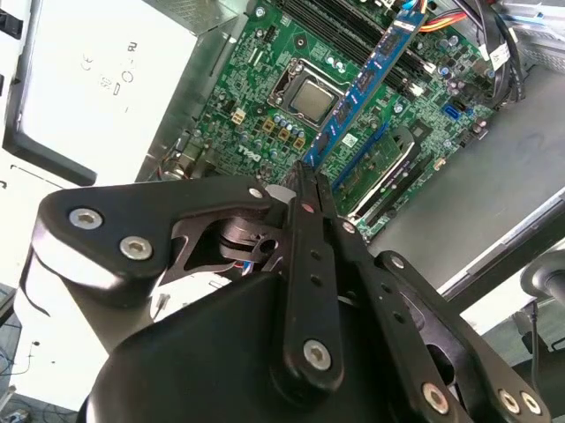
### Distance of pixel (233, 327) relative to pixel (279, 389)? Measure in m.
around 0.015 m

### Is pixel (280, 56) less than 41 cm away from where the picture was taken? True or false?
true

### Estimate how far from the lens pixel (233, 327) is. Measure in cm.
around 7.1 cm

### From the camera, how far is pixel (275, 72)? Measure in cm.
around 33.1 cm

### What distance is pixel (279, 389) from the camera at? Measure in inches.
around 2.5 in

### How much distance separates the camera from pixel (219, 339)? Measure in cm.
around 6.7 cm

